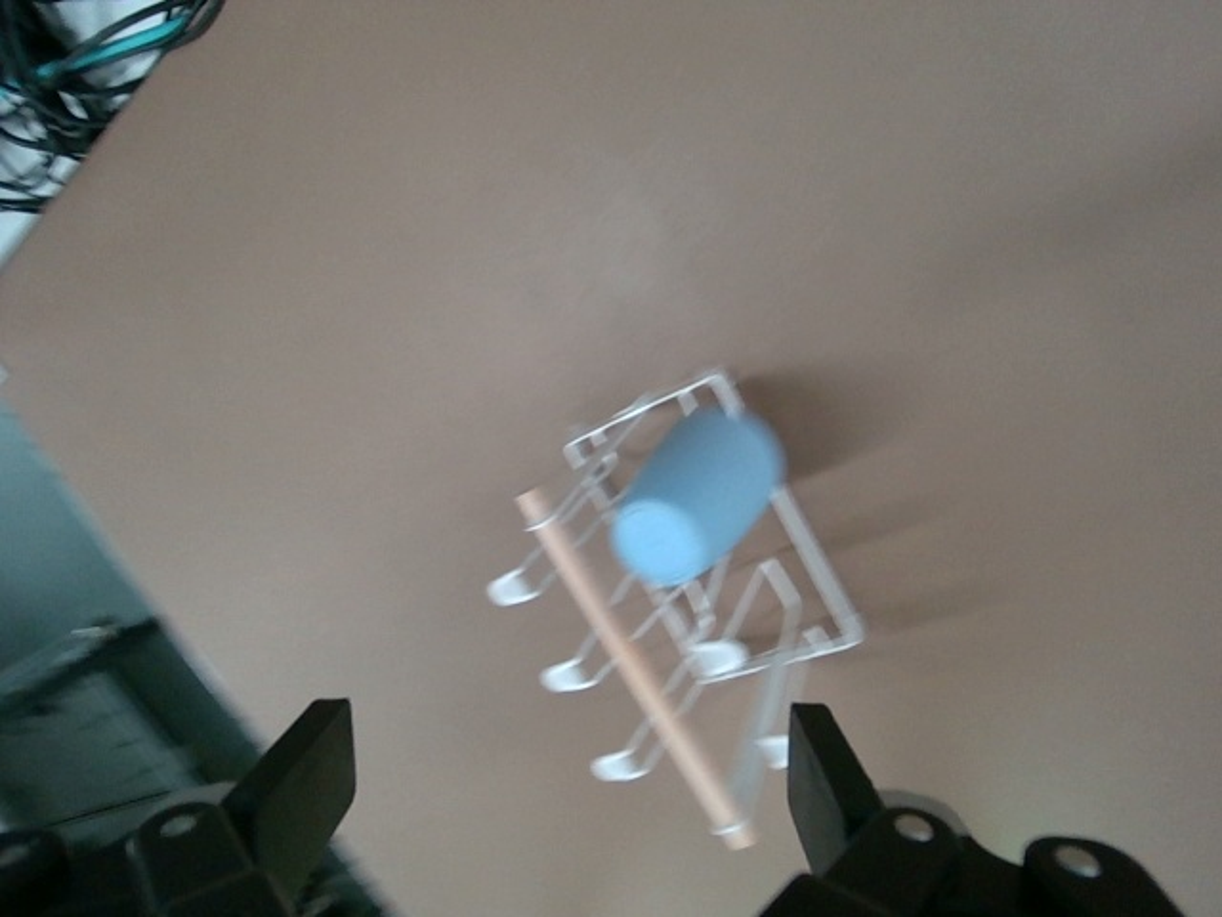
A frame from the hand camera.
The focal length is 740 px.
Tell me how wide the cup is. (in inches) Answer: About 2.6 in.
Which is farther out, the wooden rod or the bare brown counter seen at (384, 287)? Answer: The bare brown counter.
How far does the cup lie from the point of view of this shot, in inches? Answer: About 15.1 in.
How long would a straight line from the wooden rod seen at (631, 665) to the holder seen at (669, 602) be, in inches? Answer: About 7.6 in.
